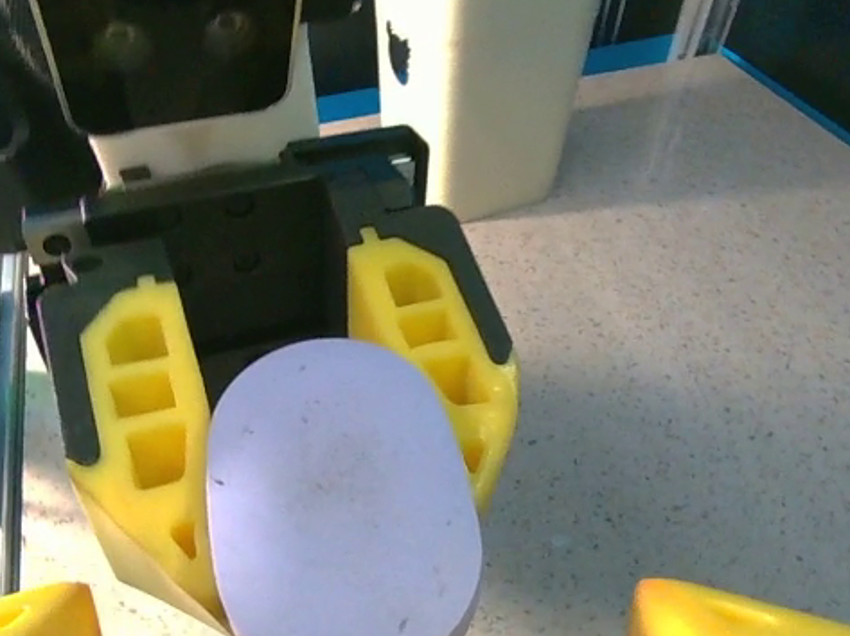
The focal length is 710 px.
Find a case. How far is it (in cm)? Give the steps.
Position in the image: (340, 512)
Endpoints: (211, 542), (474, 504)
Size in the image = sqrt((474 - 211)**2 + (542 - 504)**2) = 266 px
True size ~ 3.9 cm
Depth = focal length * true size / size in the image = 710 * 3.9 / 266 = 10.4 cm
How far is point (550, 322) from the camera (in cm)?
48.5
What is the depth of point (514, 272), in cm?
52.2
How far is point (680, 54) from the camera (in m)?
0.79
